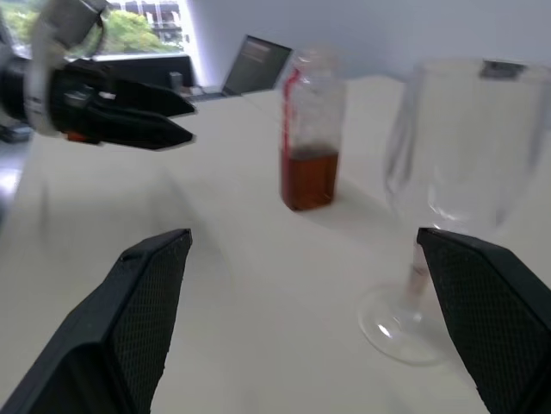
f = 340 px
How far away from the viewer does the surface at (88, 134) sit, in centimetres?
Approx. 26.8 centimetres
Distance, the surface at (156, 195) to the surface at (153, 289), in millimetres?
Approx. 355 millimetres
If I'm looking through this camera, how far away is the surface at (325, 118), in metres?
Approx. 0.330 metres
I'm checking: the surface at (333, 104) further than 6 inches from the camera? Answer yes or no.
Yes
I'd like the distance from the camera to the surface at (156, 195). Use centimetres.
Approx. 40.7 centimetres
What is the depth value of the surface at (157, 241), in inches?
Approx. 3.3 inches
